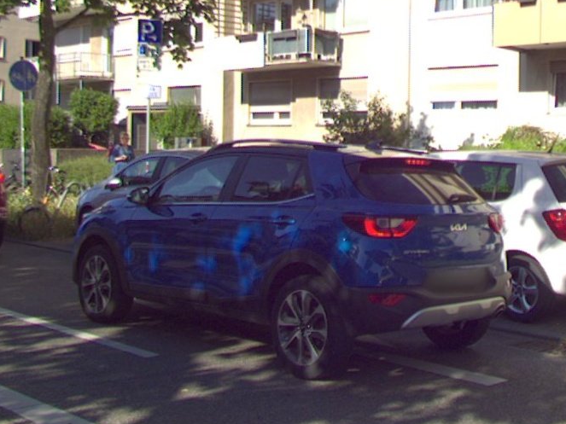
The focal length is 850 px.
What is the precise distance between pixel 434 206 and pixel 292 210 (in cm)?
97

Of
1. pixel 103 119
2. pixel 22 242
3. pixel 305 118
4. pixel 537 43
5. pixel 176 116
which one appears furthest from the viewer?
pixel 103 119

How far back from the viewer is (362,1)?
25610mm

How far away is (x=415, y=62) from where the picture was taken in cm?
2384

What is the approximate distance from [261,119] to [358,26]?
558 centimetres

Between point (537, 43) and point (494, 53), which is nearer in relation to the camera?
point (537, 43)

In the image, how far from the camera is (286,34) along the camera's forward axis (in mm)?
25642

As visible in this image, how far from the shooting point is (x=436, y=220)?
17.5 feet

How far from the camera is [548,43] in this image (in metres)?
19.8

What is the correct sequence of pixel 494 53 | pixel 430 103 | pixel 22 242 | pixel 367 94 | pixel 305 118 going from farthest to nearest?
pixel 305 118, pixel 367 94, pixel 430 103, pixel 494 53, pixel 22 242

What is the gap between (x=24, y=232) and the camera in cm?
1461

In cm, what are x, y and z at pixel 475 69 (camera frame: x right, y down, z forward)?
(522, -373, 2240)

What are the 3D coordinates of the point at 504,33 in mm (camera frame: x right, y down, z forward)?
(5338, -4139, 19718)

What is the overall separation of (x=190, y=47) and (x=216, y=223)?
38.6 ft

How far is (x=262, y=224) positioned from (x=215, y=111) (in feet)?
80.8

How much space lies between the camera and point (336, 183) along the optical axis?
18.3ft

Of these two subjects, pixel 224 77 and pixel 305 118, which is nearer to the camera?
pixel 305 118

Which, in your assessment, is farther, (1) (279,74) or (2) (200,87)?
(2) (200,87)

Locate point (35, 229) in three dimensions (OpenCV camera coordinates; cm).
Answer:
(-398, 24, 1469)

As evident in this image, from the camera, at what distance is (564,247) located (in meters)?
7.07

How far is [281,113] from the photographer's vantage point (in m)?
28.8

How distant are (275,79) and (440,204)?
23.6m

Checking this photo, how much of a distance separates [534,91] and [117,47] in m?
19.5
